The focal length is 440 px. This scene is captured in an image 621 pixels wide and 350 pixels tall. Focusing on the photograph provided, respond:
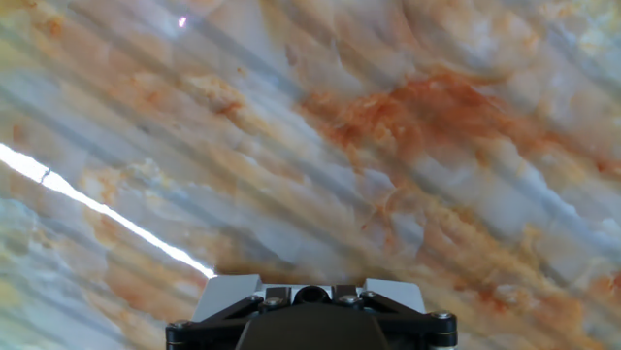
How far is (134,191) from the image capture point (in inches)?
12.95

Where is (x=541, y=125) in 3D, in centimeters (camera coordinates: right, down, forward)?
(14.8, -3.6, 28.6)

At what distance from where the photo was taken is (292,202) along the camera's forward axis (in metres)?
0.325

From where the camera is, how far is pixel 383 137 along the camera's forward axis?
0.297 m

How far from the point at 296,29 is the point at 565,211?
0.740 feet

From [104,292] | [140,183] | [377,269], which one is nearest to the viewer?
[140,183]

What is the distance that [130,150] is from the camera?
0.314 m

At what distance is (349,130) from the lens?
29.7 cm

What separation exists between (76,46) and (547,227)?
0.347m

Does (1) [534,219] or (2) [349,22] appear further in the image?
(1) [534,219]

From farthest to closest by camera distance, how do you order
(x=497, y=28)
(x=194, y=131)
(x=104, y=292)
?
(x=104, y=292)
(x=194, y=131)
(x=497, y=28)

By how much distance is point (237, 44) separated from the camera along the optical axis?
0.904ft

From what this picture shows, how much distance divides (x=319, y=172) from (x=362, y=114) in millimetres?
52

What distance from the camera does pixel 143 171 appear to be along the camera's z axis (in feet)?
1.054

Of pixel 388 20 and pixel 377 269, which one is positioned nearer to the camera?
pixel 388 20

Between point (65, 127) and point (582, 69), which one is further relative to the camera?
point (65, 127)

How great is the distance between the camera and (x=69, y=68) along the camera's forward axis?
0.290m

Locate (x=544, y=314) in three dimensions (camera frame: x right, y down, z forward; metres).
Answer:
(0.187, 0.108, 0.356)

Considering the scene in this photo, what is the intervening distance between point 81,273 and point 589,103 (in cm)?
39.9

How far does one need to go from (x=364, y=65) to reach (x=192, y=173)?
0.473 feet

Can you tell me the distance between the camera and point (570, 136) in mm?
288

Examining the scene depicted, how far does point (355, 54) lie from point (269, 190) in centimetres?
11.4

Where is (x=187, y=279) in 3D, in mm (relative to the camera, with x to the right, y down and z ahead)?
(-105, 81, 364)
